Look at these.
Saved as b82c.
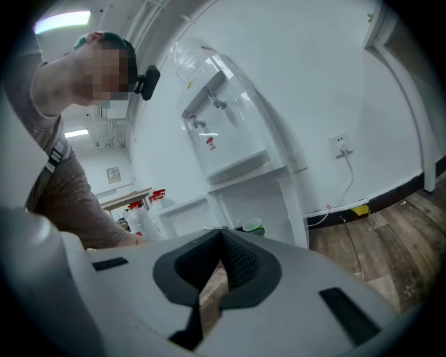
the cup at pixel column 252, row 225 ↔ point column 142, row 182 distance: 299.6 cm
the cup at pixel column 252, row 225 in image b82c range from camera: 34.7 cm
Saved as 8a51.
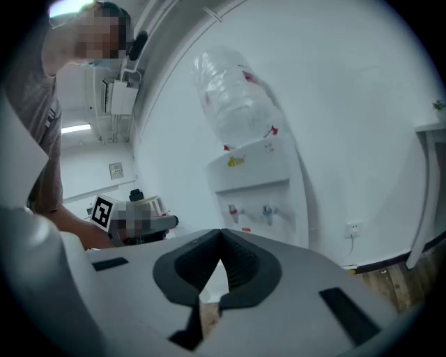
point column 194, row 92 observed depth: 73.5 cm
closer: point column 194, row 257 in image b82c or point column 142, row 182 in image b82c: Point column 194, row 257 in image b82c
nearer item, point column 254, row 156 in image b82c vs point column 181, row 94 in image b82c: Point column 254, row 156 in image b82c
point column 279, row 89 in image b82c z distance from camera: 38.1 cm
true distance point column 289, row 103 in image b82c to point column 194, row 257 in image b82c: 60.6 cm
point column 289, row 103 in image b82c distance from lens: 37.8 cm
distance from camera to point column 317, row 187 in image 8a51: 38.0 cm
